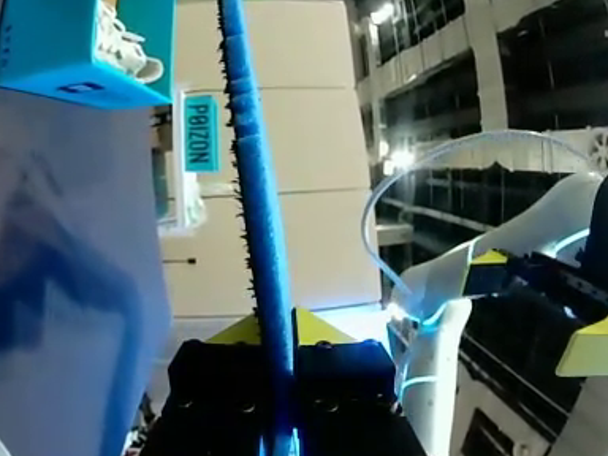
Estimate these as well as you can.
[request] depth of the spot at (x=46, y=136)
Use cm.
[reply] Estimated at 35 cm.
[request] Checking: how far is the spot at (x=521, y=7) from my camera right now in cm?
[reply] The camera is 335 cm from the spot at (x=521, y=7).
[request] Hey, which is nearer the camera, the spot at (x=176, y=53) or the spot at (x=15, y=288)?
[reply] The spot at (x=15, y=288) is in front.
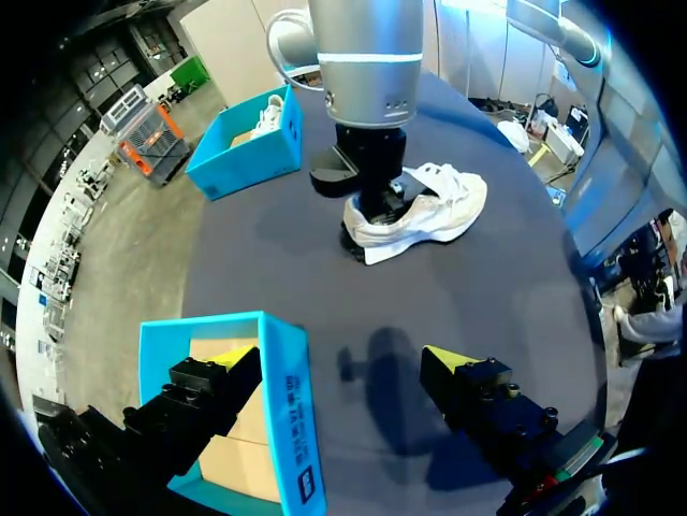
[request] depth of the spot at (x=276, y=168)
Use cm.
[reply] Estimated at 54 cm.
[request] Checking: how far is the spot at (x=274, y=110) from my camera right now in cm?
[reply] The camera is 56 cm from the spot at (x=274, y=110).
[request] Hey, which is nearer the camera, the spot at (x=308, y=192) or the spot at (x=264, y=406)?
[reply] The spot at (x=264, y=406) is in front.
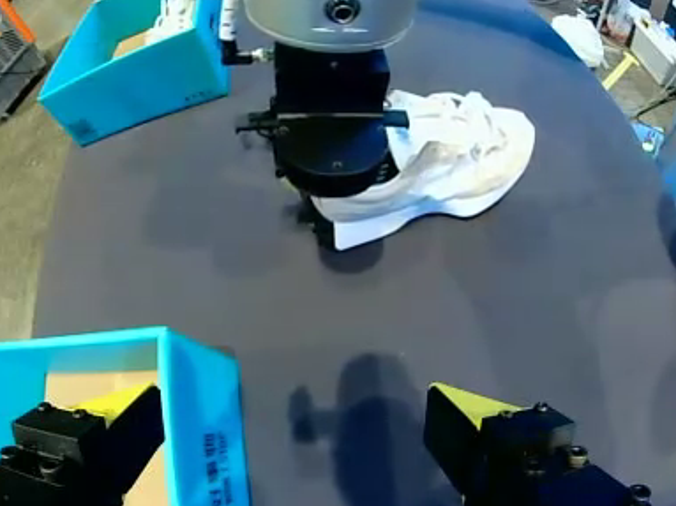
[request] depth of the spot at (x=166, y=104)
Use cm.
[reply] Estimated at 53 cm.
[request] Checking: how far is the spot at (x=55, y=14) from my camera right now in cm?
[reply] The camera is 284 cm from the spot at (x=55, y=14).
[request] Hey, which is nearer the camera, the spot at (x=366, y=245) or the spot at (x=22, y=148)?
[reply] The spot at (x=366, y=245) is in front.
